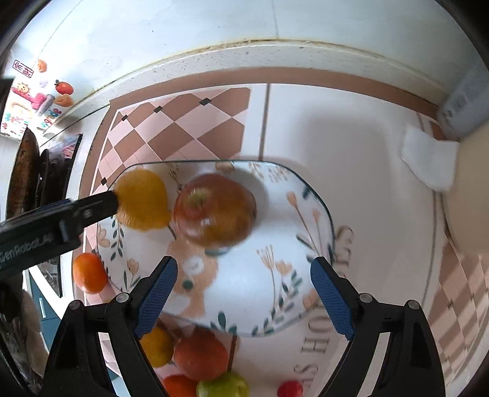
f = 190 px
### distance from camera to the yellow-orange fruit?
144 mm

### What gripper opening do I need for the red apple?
61 mm

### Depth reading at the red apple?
126 mm

